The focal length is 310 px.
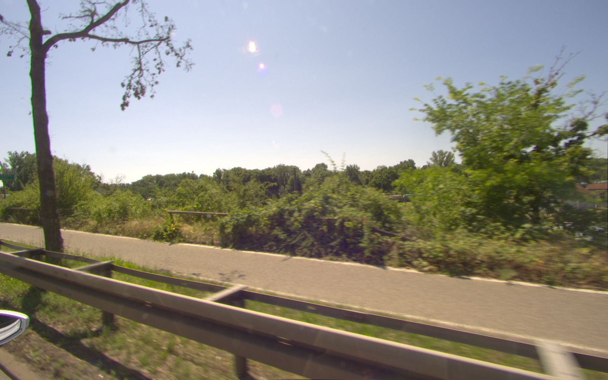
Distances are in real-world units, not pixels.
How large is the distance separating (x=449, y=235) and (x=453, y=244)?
1.25 feet

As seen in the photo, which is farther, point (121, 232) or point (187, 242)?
point (121, 232)

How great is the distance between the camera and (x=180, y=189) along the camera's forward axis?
35.5 ft

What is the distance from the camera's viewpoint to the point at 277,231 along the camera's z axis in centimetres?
637

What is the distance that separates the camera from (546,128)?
5682 millimetres

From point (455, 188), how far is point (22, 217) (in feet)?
63.7

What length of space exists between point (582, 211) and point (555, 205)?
57 centimetres

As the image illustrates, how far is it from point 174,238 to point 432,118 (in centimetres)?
714

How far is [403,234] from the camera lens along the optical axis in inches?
239

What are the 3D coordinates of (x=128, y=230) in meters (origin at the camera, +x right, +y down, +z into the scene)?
(-5.58, 1.07, 9.86)

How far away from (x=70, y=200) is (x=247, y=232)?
1092 centimetres

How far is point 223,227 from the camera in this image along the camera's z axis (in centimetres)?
763

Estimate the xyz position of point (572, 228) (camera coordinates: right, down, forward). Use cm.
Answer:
(681, 79, 791)

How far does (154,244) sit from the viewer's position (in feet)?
26.9

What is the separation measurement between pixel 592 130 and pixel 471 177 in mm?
4083

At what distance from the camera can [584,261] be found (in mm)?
4207

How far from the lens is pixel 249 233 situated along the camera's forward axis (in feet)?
24.4

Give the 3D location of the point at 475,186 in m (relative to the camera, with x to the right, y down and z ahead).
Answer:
(3.66, -0.20, 6.67)

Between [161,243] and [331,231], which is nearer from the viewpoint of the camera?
[331,231]

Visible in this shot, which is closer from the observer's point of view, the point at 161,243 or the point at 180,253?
the point at 180,253

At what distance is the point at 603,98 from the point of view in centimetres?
697

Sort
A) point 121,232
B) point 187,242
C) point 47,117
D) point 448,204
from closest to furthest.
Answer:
point 47,117, point 448,204, point 187,242, point 121,232

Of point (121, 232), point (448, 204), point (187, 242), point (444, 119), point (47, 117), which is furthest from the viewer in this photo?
point (121, 232)
